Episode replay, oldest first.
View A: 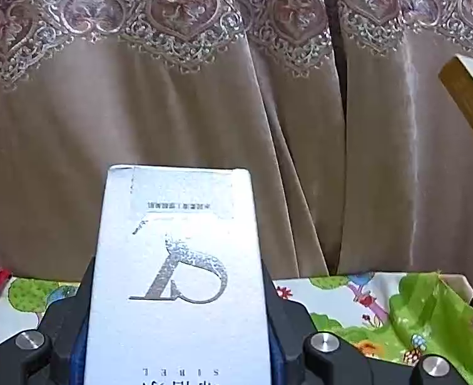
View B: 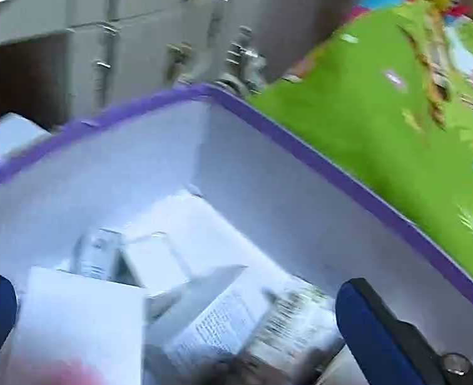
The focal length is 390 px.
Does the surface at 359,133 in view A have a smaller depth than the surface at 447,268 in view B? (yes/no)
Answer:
no
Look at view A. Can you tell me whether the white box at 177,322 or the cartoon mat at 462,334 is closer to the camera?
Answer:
the white box
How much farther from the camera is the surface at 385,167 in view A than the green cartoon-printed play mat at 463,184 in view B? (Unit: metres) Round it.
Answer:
0.38 meters
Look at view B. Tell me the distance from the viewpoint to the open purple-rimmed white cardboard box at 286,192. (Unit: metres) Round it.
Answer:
0.29 meters
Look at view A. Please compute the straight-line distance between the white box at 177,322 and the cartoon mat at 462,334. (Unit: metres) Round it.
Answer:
0.54 meters
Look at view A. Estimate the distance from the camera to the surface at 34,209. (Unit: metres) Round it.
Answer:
0.62 meters
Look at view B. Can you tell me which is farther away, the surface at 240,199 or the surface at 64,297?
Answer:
the surface at 240,199
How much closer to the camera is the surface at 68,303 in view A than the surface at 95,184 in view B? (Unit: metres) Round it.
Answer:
0.17 meters
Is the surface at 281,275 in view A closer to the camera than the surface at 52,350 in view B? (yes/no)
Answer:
no
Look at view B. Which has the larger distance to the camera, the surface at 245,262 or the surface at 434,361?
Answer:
the surface at 245,262
